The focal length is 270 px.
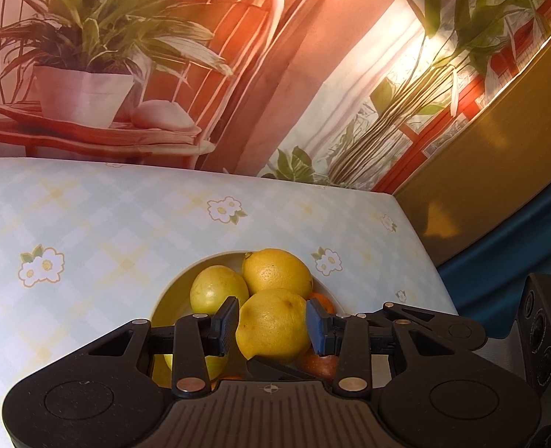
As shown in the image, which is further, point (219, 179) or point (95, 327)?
point (219, 179)

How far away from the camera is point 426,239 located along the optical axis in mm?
739

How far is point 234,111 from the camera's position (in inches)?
14.30

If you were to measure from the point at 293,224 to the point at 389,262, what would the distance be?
0.564 ft

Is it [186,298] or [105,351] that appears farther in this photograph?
[186,298]

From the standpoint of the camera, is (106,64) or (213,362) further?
(106,64)

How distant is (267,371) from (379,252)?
0.297 m

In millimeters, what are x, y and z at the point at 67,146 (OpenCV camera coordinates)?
(-288, -112, 292)

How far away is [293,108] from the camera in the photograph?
1.296 feet

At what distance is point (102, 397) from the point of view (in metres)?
0.047

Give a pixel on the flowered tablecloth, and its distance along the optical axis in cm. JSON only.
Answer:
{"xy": [93, 225], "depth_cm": 20.9}

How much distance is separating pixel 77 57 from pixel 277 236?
1.052 ft

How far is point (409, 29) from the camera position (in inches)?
11.42

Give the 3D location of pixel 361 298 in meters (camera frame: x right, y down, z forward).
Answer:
(0.105, 0.090, 0.320)

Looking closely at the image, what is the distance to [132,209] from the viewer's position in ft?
0.789

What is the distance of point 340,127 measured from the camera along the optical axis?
45.0 centimetres

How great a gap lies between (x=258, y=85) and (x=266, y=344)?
0.317 meters

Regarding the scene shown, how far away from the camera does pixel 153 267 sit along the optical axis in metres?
0.219
